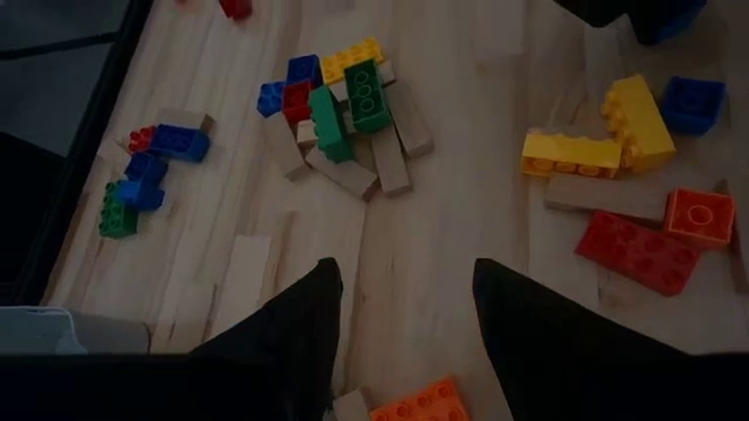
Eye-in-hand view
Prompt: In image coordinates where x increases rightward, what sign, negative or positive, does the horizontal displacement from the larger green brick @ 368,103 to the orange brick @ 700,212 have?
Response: positive

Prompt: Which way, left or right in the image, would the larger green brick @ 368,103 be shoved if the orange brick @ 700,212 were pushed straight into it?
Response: left

